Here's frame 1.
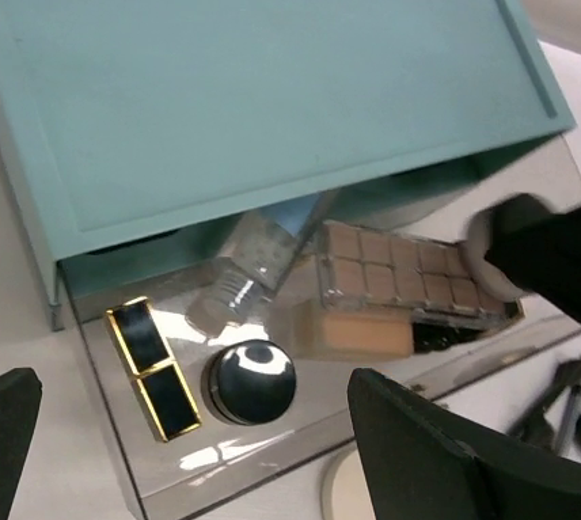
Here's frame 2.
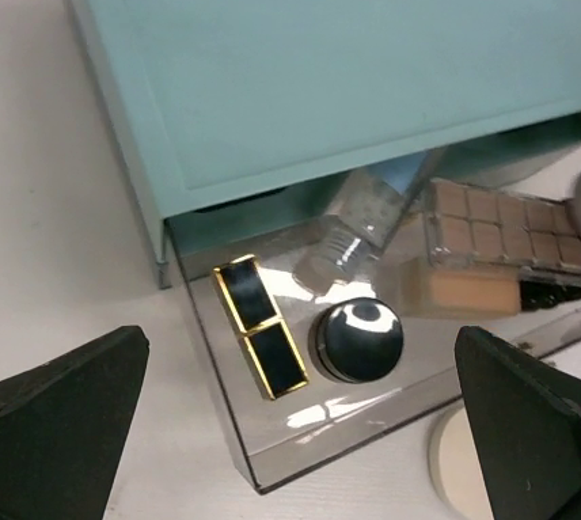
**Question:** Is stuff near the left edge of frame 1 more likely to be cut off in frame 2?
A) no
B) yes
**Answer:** A) no

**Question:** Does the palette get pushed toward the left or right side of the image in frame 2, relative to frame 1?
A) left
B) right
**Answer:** B) right

